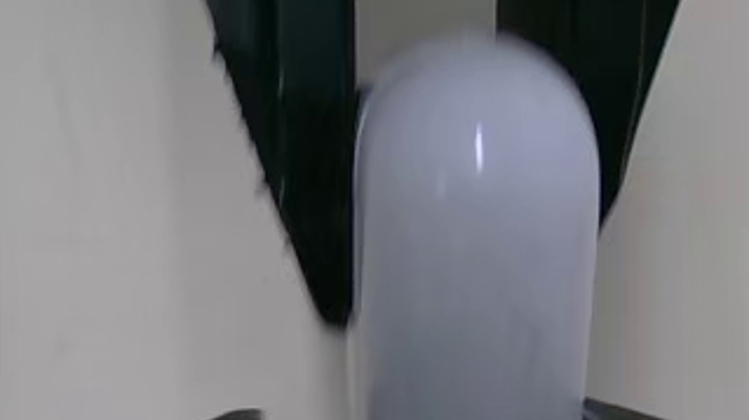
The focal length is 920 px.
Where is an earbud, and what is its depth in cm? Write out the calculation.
Pixel: (473, 245)
Edge pixels: (355, 299), (590, 303)
Size in the image = sqrt((590 - 355)^2 + (303 - 299)^2) = 235 px
Real size ≈ 2.2 cm
Depth = focal length * real size / size in the image = 920 * 2.2 / 235 = 8.6 cm
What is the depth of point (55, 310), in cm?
16.8
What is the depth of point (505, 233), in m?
0.08
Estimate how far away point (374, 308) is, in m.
0.09
